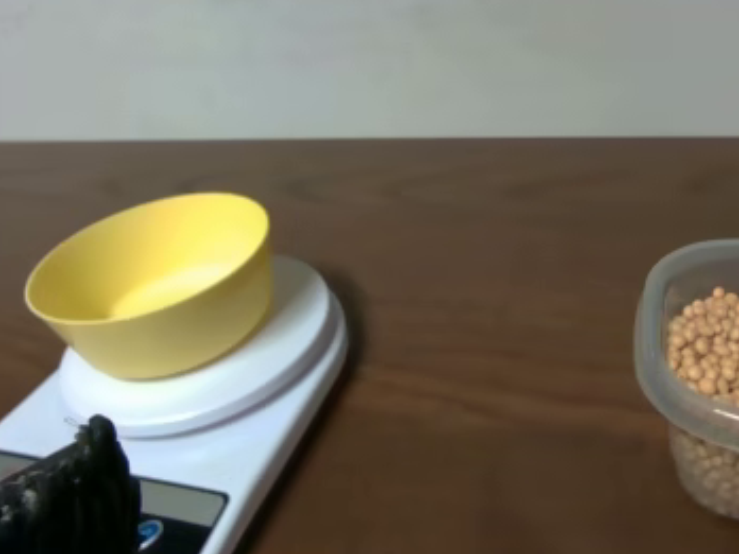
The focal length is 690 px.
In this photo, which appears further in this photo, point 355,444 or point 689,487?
point 355,444

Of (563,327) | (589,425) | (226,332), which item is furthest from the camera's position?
(563,327)

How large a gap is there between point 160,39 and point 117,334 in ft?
1.502

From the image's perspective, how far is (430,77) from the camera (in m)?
0.600

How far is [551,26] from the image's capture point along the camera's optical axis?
1.752ft

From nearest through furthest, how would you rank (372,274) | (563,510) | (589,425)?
(563,510)
(589,425)
(372,274)

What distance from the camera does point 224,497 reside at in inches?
11.61

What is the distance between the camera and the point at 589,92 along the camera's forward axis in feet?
1.810

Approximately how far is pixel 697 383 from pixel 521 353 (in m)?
0.127

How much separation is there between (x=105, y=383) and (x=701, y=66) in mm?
467

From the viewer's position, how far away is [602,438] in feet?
1.001

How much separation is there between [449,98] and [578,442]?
37.9 centimetres

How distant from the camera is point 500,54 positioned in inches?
22.15

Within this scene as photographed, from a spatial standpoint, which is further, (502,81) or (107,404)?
(502,81)

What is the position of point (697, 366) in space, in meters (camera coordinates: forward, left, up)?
(0.251, -0.126, -0.034)

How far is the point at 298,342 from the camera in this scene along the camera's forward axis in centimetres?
34.7

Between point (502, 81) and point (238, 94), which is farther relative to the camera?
point (238, 94)

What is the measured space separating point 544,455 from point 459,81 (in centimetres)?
38.0

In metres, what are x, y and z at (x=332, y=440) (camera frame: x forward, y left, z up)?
(0.344, 0.016, -0.079)

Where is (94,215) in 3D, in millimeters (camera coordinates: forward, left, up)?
(635, 236, 55)

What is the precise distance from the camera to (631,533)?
263 millimetres

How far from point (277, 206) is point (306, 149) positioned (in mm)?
114

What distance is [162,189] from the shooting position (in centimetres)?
65.7
